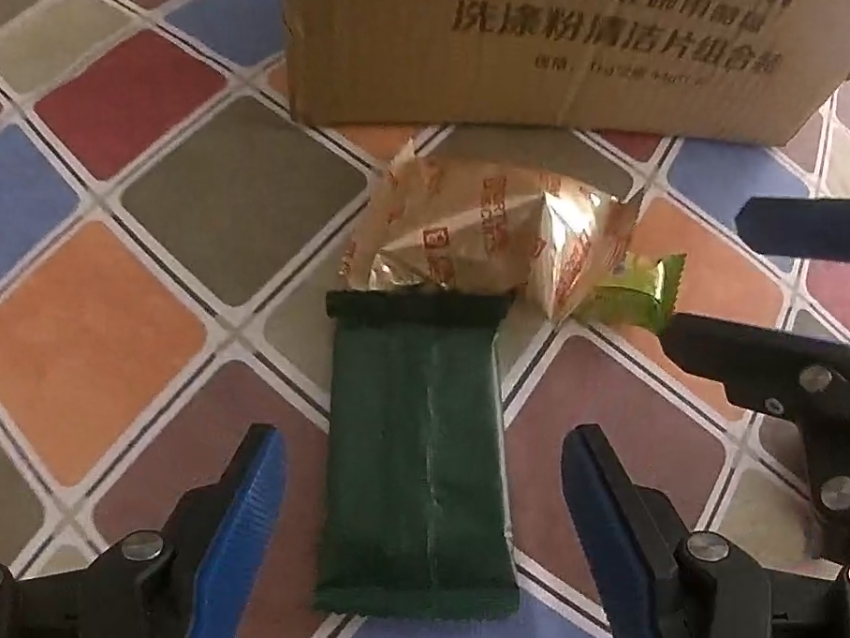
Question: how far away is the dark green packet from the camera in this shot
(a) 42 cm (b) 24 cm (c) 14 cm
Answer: (c)

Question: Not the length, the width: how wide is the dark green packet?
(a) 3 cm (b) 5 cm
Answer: (b)

